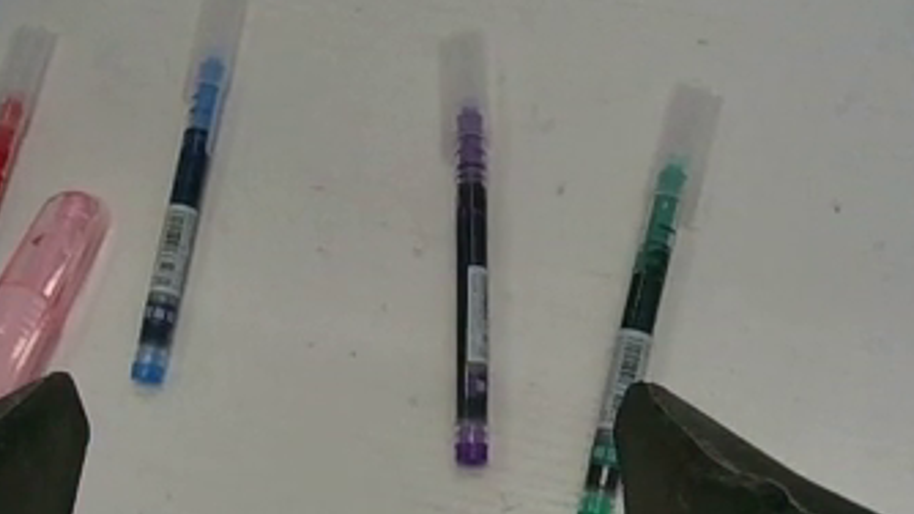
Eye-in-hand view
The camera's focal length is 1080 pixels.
distance left right from fingers to the red pen near column 28, row 53? Round it.
=> left 5 inches
After going 4 inches forward, am I still short of the green pen near column 693, row 116? (Y/N)
=> Y
Where's the green pen near column 693, row 116 relative to the claw, left or right?
=> right
Where's the pink highlighter relative to the claw, left or right?
=> left
how much distance between gripper fingers and the blue pen near column 223, row 6
Round it.
=> approx. 10 inches
